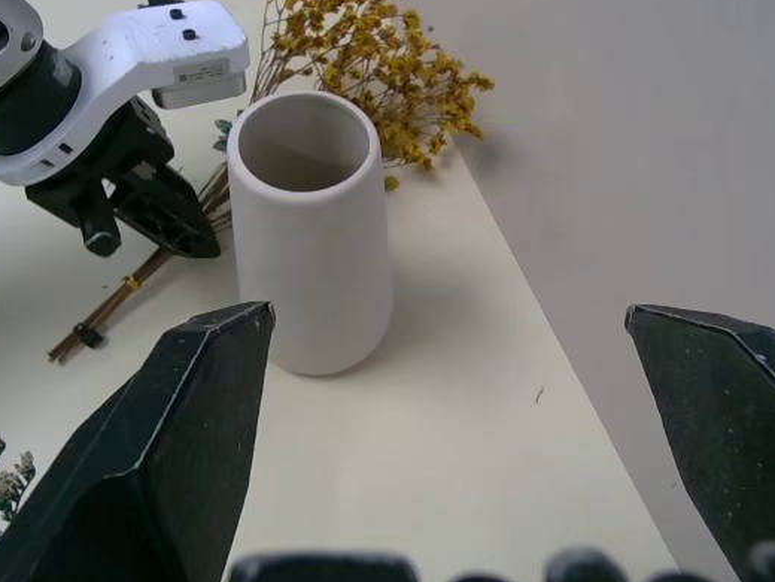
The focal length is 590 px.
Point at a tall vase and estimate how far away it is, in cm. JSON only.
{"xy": [340, 287], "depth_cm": 26.0}
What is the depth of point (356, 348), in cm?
30.8
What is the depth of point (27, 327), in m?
0.312
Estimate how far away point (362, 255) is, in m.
0.255
